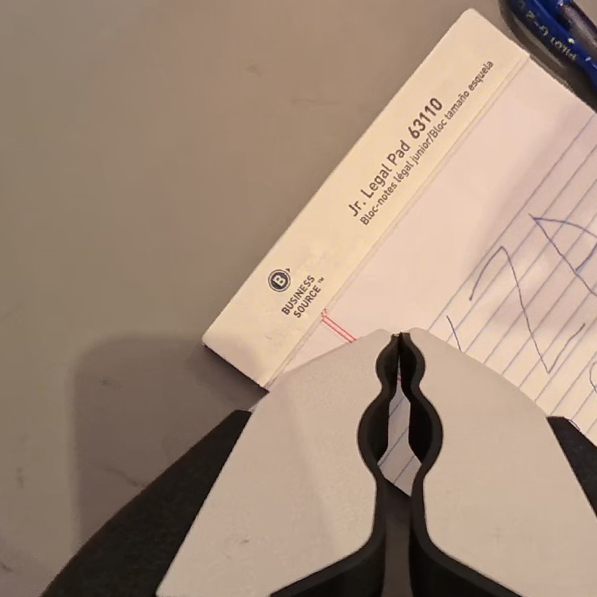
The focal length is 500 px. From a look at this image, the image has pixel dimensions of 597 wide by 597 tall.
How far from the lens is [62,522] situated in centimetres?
14.7

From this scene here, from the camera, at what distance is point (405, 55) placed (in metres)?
0.159

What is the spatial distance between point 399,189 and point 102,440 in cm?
11.0

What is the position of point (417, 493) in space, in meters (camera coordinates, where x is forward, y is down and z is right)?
(0.074, 0.031, 0.019)

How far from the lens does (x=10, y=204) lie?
0.528ft

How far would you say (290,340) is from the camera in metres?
0.148

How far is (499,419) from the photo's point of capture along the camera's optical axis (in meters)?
0.087

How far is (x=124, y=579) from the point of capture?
6.8 cm

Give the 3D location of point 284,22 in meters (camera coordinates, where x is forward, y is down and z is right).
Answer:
(0.163, -0.078, -0.001)

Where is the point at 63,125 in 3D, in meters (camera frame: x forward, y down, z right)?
(0.163, -0.045, -0.061)

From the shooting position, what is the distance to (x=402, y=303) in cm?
14.7

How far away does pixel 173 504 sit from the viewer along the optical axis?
7.9 centimetres

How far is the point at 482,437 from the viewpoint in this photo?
0.083m
